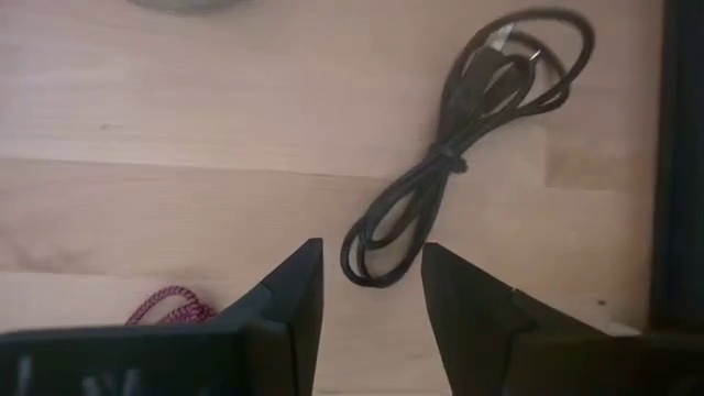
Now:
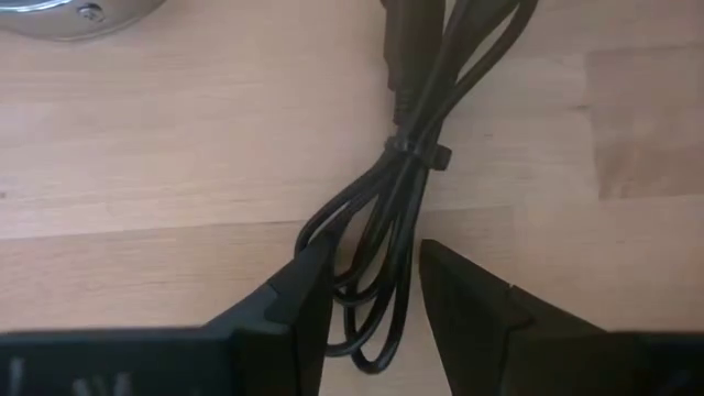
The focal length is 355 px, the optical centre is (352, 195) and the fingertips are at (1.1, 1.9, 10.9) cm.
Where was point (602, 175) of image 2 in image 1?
[548, 170]
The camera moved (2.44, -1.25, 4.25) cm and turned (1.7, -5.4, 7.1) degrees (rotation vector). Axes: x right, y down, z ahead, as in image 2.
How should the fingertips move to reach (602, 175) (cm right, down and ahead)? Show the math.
Match in image 1: (548, 170)
Lens distortion: small
Corrected for the turn = (548, 170) rotated by (-1.7, 5.4, -7.1) degrees = (589, 152)
Disparity in y = 152 - 175 = -23 px
Pixels from centre = 152 - 195 = -43 px
Depth = (focal length * move down - pixels from centre * move ahead) / disparity = (355 * (-1.25) - (-43) * 4.25) / (-23) = (-443.75 - (-182.75)) / (-23) = -261 / (-23) = 11.3 cm
Right of the camera = (x - centre x) * depth / focal length = (602 - 352) * 11.3 / 355 = 8.0 cm
Down from the camera = (y - centre y) * depth / focal length = (175 - 195) * 11.3 / 355 = -0.6 cm
Offset = (right, down, depth) - fingertips = (8.0, -0.6, 11.3) - (1.1, 1.9, 10.9) = (6.9, -2.5, 0.4) cm
Would closing now pinch that exact spot? no
